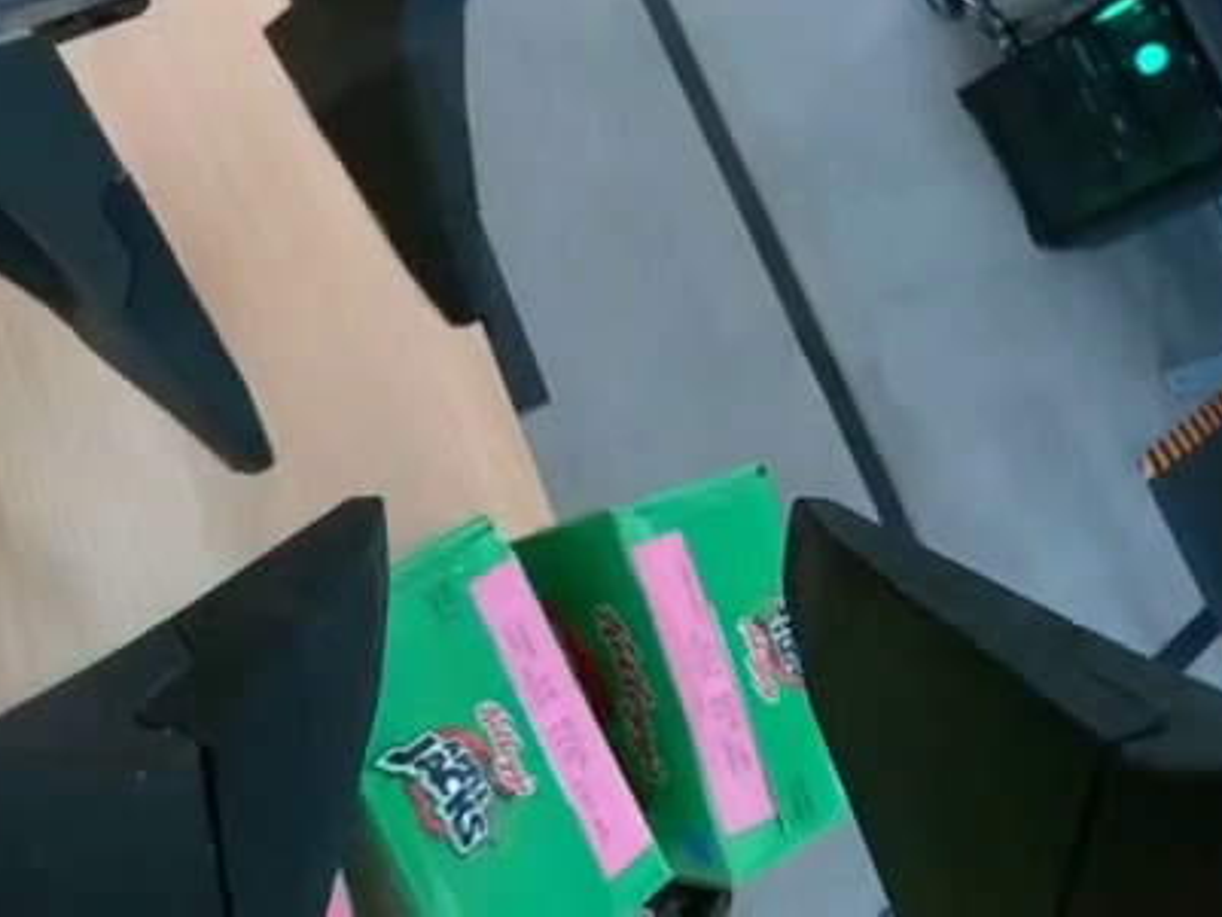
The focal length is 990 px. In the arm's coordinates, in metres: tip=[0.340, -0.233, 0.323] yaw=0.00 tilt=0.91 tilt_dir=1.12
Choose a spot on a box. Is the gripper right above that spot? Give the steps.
Box: at (659, 571)
Spot straight below the gripper: (205, 704)
Gap right in the image ≈ 0.054 m
Gap up in the image ≈ 0.015 m
Image right, in the arm's axes = (cos(yaw), sin(yaw)) = (cos(0.00), sin(0.00)) = (1.000, 0.000)
Image up, in the arm's axes = (-sin(yaw), cos(yaw)) = (0.000, 1.000)
Move = gap right × image right + gap up × image up = 0.054 × (1.000, 0.000) + 0.015 × (0.000, 1.000) = (0.054, 0.015) m
New position = tip + move = (0.340, -0.233) + (0.054, 0.015) = (0.394, -0.218) m
Length of the move = √(0.054² + 0.015²) = 0.056 m
Lined up (within 0.02 m)? 0.056 ≥ 0.02, so no
